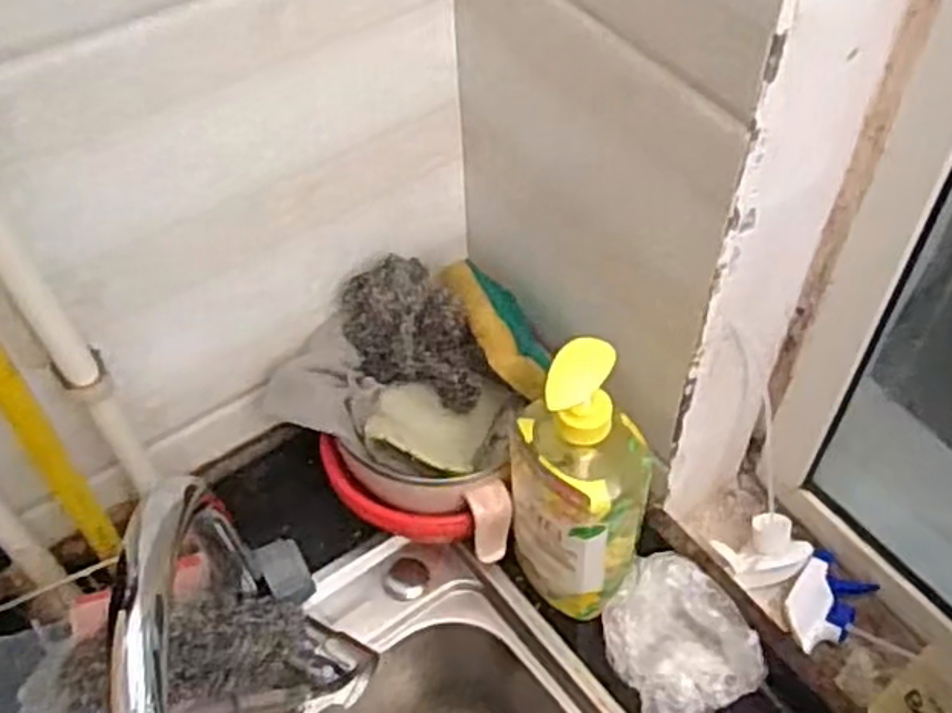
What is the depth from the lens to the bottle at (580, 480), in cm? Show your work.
Edges: (580, 337), (580, 621)
True span parallel to the image plane ≈ 19.8 cm
Span in the image = 621 − 337 = 284 px
Focal length ≈ 940 px
Depth = focal length × true span / span in the image = 940 × 19.8 / 284 = 65.5 cm
